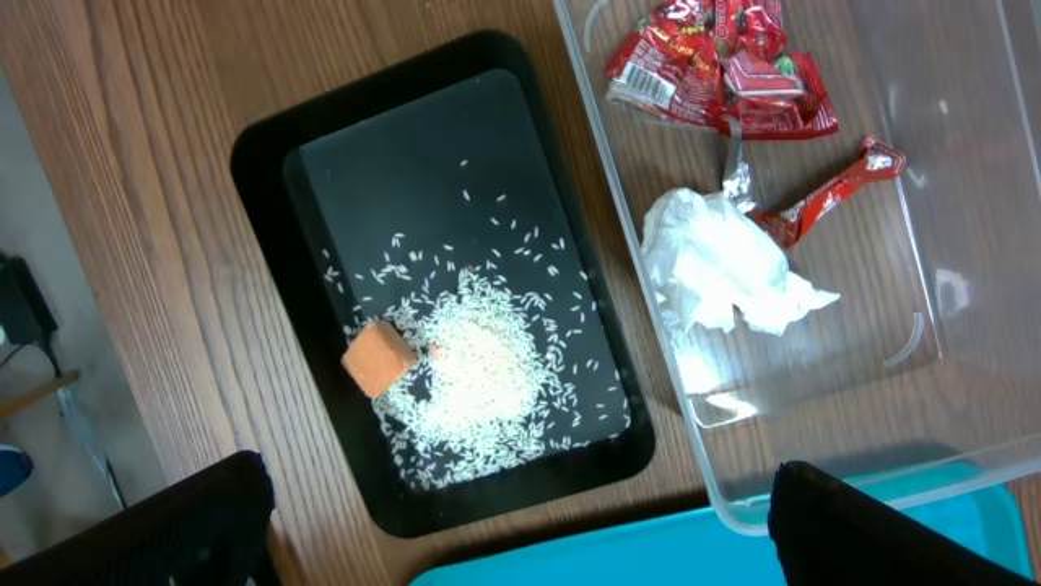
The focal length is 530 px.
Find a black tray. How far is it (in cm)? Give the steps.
Position in the image: (311, 148)
Opposite edges: (366, 77), (515, 510)
Apparent size = sqrt((515 - 366)**2 + (510 - 77)**2) = 458 px
True size ~ 27.7 cm
Depth = focal length * true size / apparent size = 530 * 27.7 / 458 = 32.1 cm
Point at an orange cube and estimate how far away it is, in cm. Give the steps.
Position in the image: (376, 357)
Opposite edges: (353, 378), (399, 336)
Apparent size = sqrt((399 - 353)**2 + (378 - 336)**2) = 62 px
True size ~ 4.0 cm
Depth = focal length * true size / apparent size = 530 * 4.0 / 62 = 34.2 cm
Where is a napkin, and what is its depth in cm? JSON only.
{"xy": [724, 277], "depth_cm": 27.8}
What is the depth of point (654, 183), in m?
0.325
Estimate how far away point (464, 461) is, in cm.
36.0
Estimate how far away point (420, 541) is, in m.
0.375
